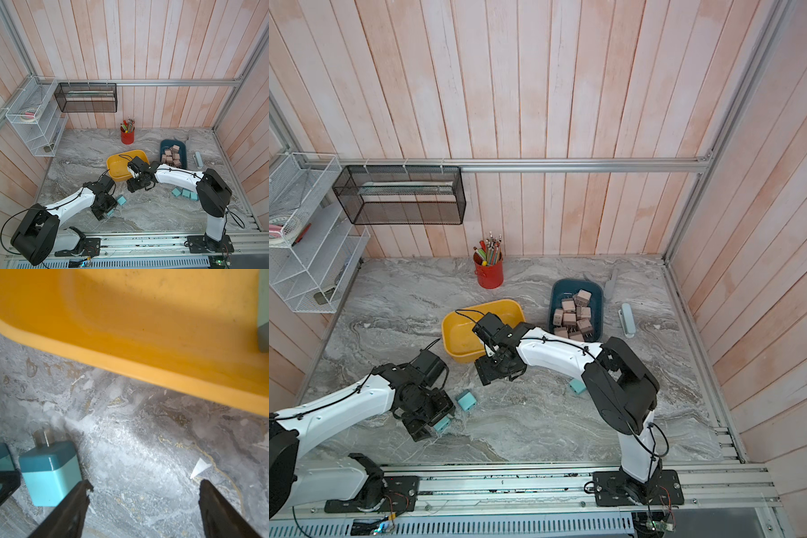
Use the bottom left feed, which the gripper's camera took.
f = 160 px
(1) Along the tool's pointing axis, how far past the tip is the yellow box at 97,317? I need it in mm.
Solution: 76
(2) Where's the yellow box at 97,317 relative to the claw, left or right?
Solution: left
